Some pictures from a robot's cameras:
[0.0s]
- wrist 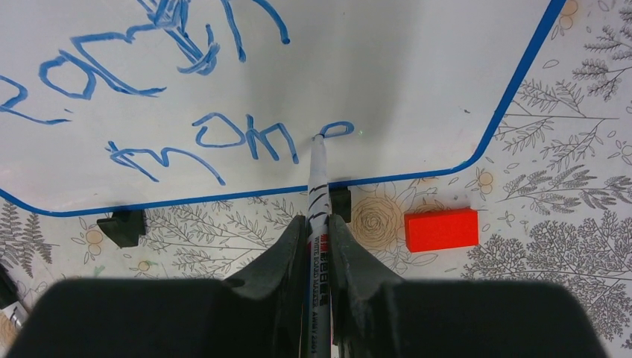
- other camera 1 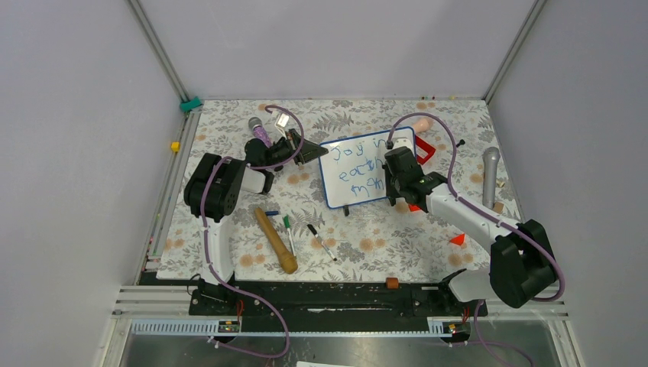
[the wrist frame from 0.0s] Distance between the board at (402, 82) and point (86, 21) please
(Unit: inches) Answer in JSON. {"result_in": 5.0}
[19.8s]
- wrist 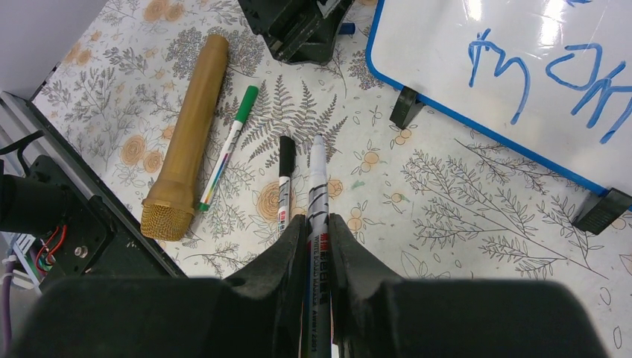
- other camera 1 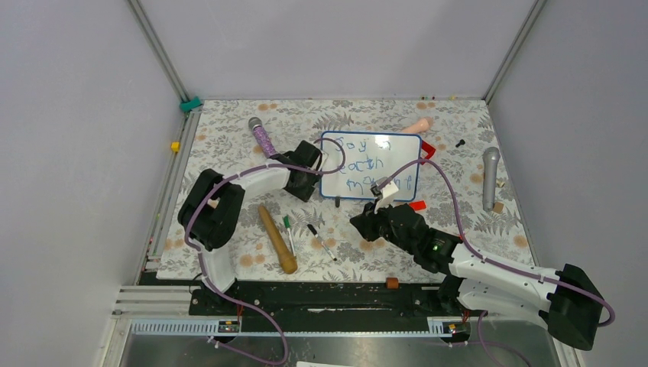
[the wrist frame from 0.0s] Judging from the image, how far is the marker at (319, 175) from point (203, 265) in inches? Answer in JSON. {"result_in": 5.6}
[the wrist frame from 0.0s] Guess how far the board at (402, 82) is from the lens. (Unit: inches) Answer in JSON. {"result_in": 5.7}
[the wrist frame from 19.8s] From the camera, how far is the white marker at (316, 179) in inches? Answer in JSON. {"result_in": 6.1}
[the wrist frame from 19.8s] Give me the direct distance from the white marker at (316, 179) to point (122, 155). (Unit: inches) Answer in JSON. {"result_in": 13.7}
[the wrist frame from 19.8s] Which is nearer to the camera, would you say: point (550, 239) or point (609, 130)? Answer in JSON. {"result": "point (609, 130)"}
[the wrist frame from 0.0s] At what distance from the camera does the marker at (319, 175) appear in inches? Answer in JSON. {"result_in": 6.1}
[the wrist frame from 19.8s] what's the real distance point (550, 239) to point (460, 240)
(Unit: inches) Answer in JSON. {"result_in": 2.3}
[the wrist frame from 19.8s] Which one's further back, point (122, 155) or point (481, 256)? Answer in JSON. {"result": "point (122, 155)"}
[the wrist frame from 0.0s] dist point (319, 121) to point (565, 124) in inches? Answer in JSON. {"result_in": 7.7}
